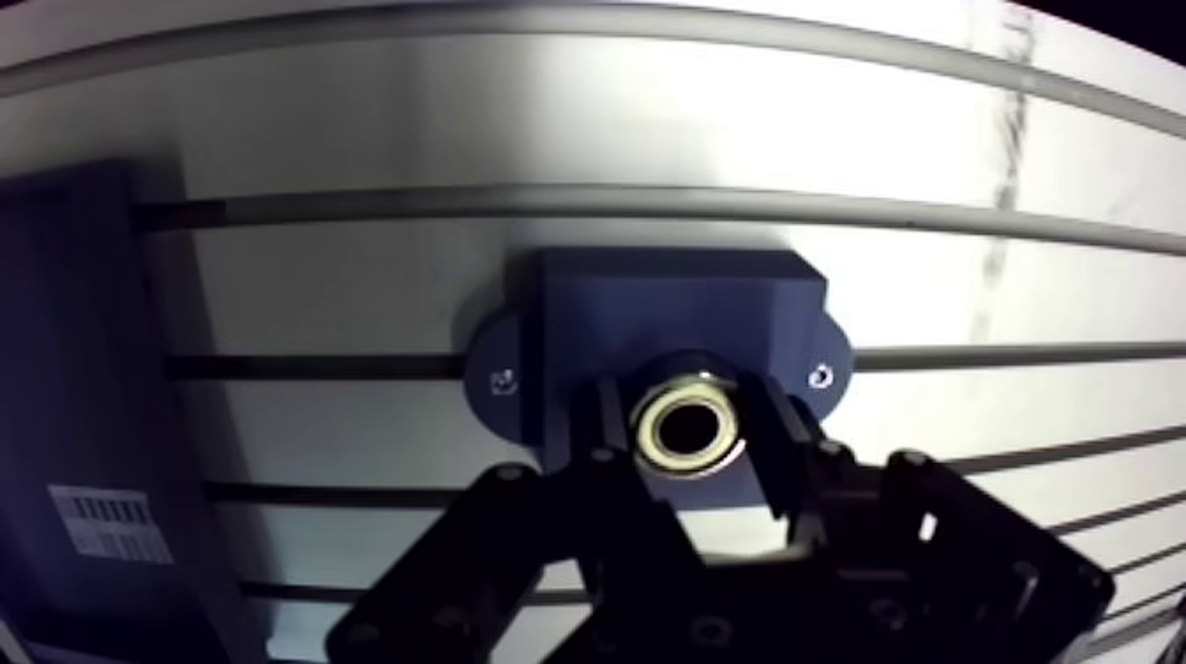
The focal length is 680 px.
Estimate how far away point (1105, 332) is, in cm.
21.5
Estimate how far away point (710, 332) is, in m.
0.17
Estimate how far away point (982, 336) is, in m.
0.21
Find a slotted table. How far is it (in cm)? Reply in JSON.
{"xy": [528, 126], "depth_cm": 17.1}
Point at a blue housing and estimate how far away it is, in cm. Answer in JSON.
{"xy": [662, 318], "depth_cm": 17.2}
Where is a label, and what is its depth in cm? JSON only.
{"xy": [112, 523], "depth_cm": 21.1}
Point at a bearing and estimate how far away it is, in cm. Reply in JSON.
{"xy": [692, 431], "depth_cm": 17.9}
